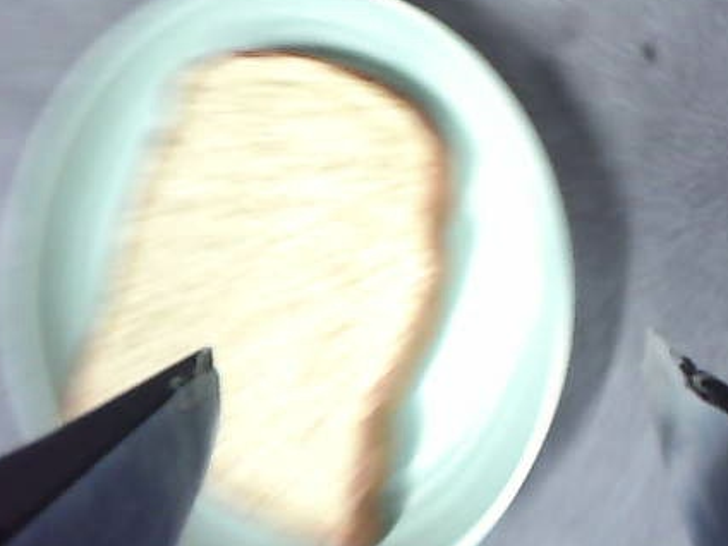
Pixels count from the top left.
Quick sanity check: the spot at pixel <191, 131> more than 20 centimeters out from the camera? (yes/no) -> Yes
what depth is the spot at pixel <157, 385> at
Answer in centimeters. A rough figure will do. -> 12 centimeters
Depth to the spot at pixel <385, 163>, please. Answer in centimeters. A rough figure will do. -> 22 centimeters
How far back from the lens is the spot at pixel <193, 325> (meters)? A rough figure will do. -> 0.25 meters
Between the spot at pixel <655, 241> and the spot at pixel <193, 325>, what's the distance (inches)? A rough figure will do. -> 6 inches
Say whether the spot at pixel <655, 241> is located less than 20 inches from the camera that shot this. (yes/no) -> Yes
